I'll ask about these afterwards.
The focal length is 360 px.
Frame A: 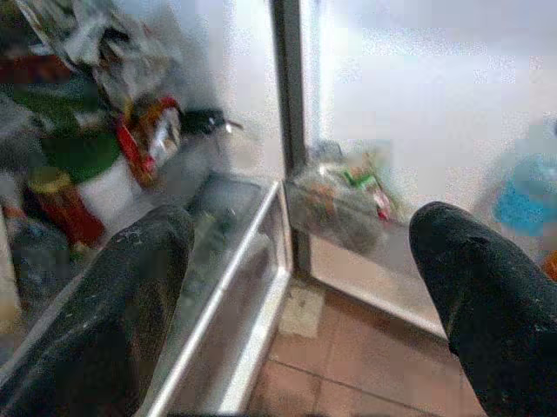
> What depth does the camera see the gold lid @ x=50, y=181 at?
around 37.3 cm
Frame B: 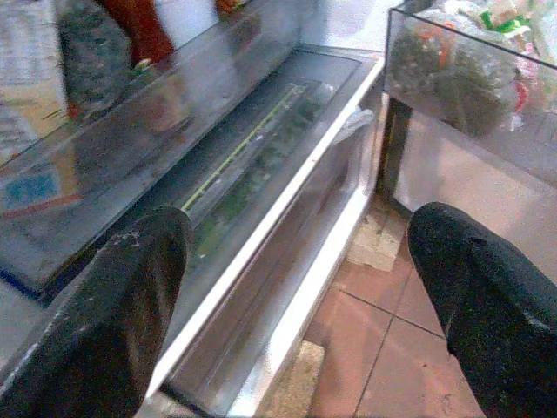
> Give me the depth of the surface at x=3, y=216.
around 23.9 cm
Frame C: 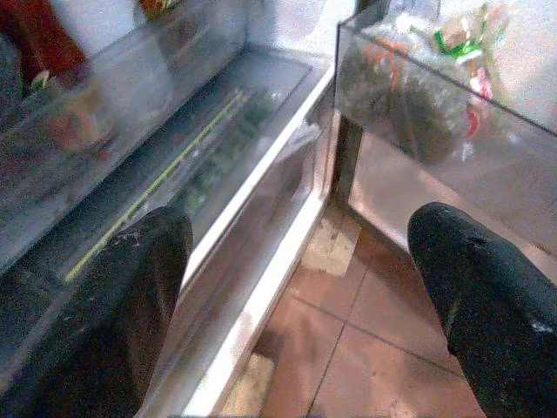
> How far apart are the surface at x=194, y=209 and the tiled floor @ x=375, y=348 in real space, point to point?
around 48.4 cm
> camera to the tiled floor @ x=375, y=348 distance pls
around 66.8 cm
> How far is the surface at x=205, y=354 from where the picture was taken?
around 48.9 cm
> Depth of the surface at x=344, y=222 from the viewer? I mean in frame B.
around 67.6 cm
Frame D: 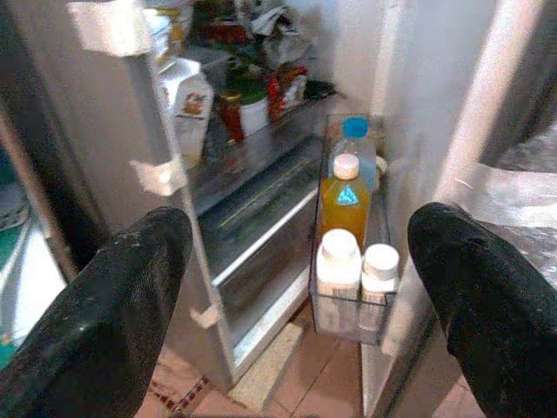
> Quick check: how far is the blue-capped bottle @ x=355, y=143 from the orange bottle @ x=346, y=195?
around 8.2 cm
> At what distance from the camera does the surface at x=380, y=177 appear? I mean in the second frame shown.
around 70.6 cm
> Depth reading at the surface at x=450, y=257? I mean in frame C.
around 7.9 cm
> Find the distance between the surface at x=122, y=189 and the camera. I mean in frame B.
around 33.0 cm
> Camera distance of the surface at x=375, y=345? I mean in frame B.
around 66.7 cm
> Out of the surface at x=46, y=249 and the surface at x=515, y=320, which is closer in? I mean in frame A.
the surface at x=515, y=320
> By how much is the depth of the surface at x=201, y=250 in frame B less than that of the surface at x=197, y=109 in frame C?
9.8 cm
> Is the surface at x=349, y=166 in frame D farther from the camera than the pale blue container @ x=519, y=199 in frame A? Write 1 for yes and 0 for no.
1
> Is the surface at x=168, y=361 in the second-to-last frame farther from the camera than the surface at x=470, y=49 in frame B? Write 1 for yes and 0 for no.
1
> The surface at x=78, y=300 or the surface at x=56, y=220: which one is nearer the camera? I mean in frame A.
the surface at x=78, y=300
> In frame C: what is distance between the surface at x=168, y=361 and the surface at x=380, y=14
around 42.7 cm
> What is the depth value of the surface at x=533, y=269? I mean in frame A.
around 6.7 cm
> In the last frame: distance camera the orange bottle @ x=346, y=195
around 42.8 cm
